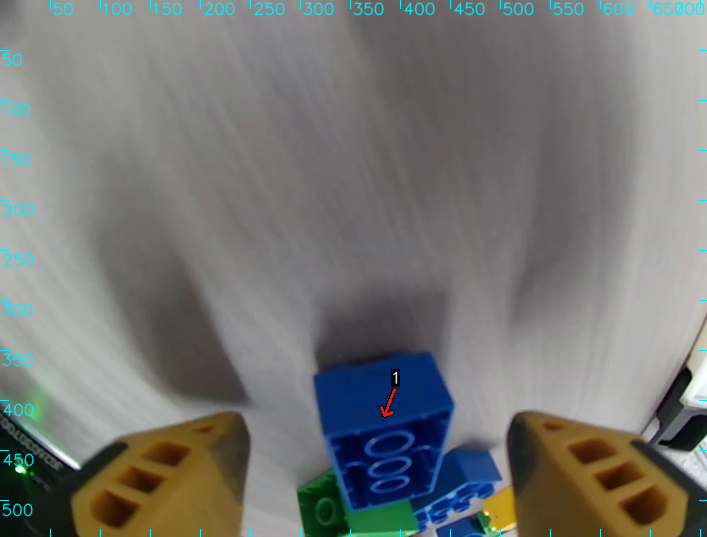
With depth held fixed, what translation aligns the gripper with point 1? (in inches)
0.0 inches to the right and 0.7 inches up

